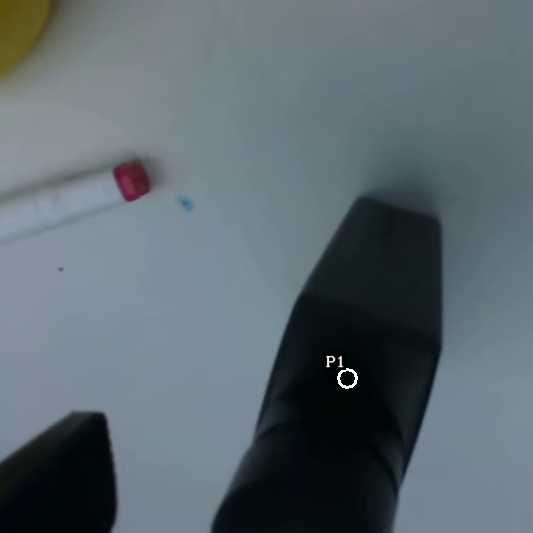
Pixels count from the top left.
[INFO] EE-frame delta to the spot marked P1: left by 4mm, then up by 2mm, then forward by 20mm
